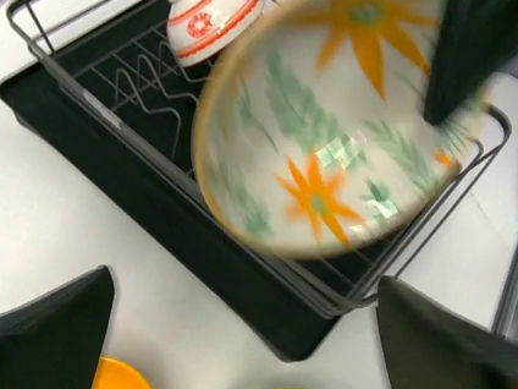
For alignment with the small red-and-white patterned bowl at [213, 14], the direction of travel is left.
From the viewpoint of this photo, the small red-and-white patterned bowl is 44.7 centimeters away.
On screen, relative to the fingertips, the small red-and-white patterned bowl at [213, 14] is higher.
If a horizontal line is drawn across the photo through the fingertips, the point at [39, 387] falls below it.
